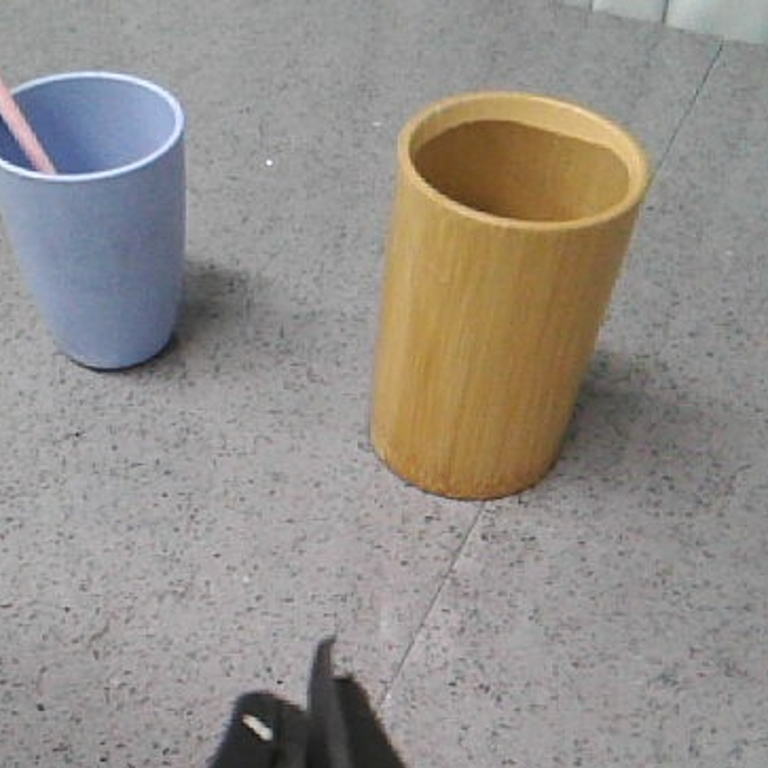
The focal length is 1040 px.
The real-world length of the blue cup comes to approximately 12 cm.
By my estimate, the blue cup is 39 cm from the camera.
The blue cup is roughly 7 cm across.
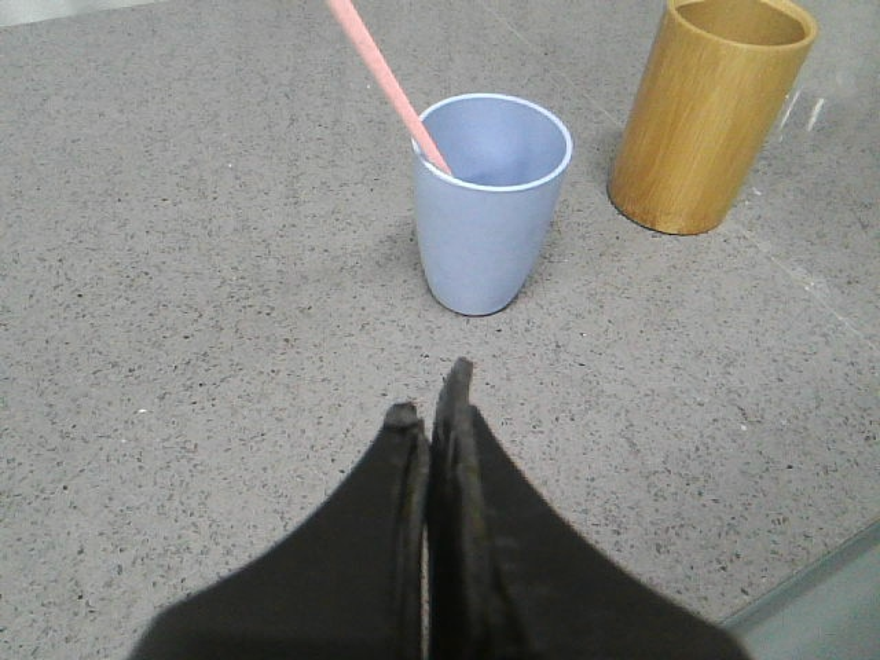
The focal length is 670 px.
By my estimate, the blue cup is 31 cm from the camera.
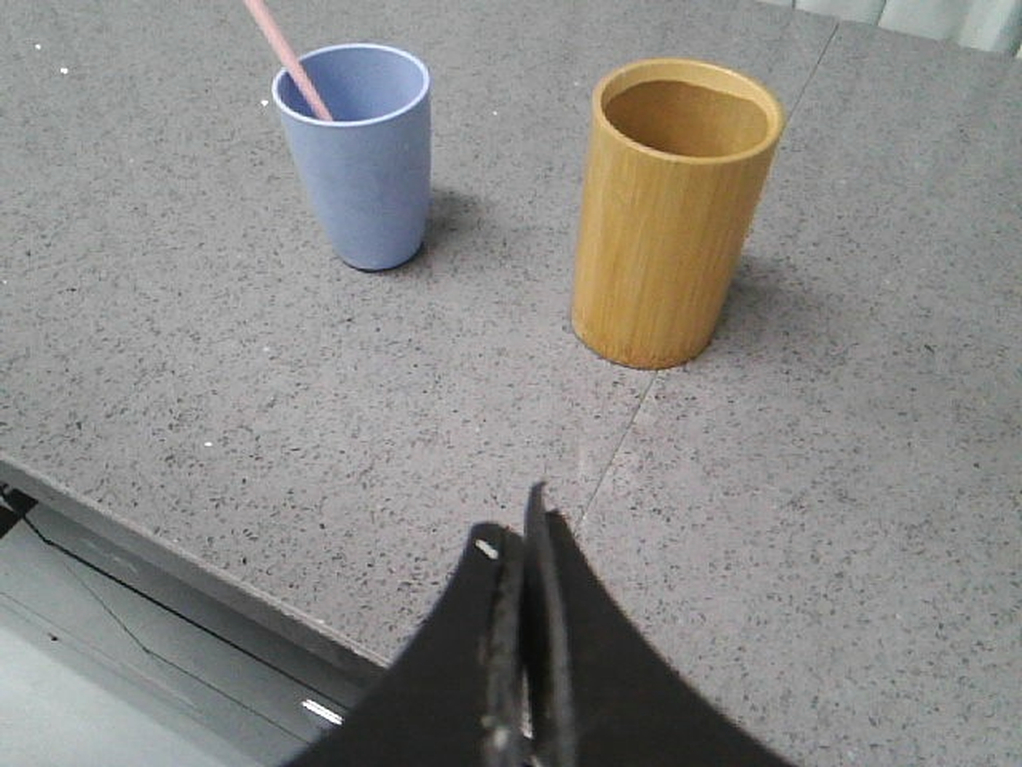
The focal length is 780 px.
By my estimate, the bamboo cylinder is 34 cm from the camera.
